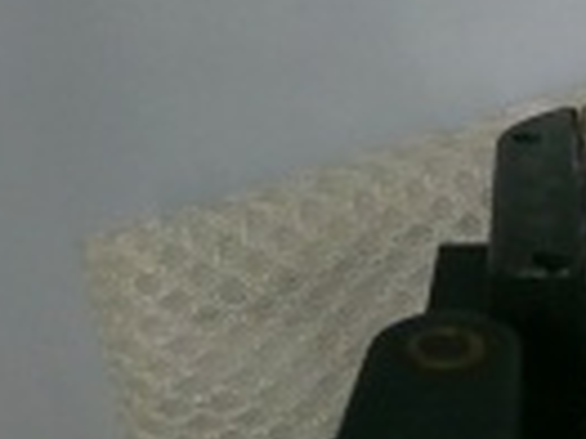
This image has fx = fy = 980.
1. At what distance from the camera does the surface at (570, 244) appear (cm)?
7.2 centimeters
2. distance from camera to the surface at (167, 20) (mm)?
137 millimeters
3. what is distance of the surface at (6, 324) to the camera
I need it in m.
0.138 meters
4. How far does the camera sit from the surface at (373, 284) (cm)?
10.7 centimeters
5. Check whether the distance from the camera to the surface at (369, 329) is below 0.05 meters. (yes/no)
No
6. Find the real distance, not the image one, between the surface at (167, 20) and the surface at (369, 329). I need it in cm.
5.4 centimeters
